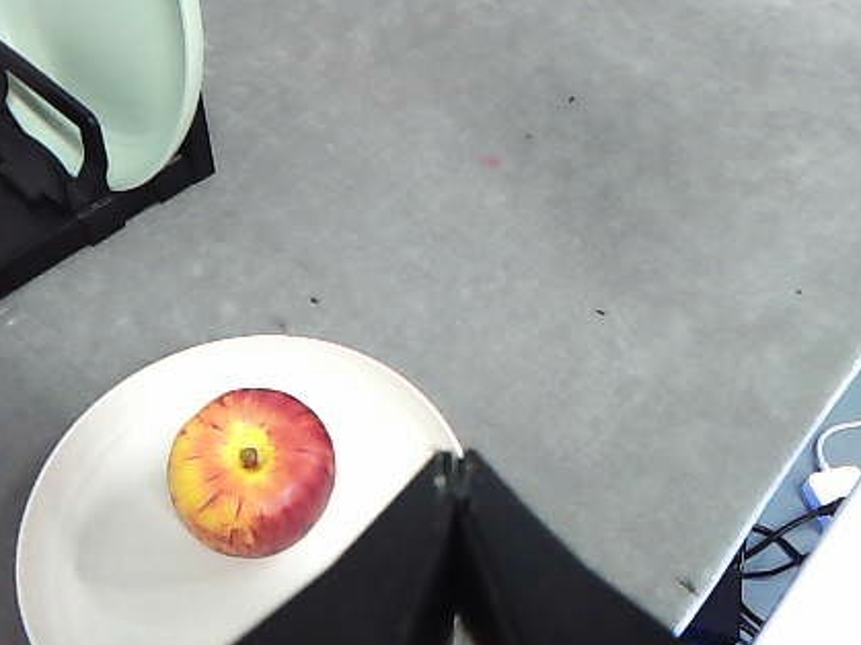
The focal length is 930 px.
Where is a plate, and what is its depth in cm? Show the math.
Location: (118, 588)
Edge pixels: (27, 631), (370, 359)
Span in pixels = √((370 − 27)² + (631 − 359)²) = 438 px
Actual span ≈ 19.3 cm
Depth = focal length × actual span / span in pixels = 930 × 19.3 / 438 = 41.0 cm
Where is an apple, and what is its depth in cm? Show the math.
Location: (249, 471)
Edge pixels: (191, 532), (312, 411)
Span in pixels = √((312 − 191)² + (532 − 411)²) = 171 px
Actual span ≈ 7.5 cm
Depth = focal length × actual span / span in pixels = 930 × 7.5 / 171 = 40.8 cm
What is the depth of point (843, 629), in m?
0.451
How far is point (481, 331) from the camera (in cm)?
52.4
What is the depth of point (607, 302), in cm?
54.4
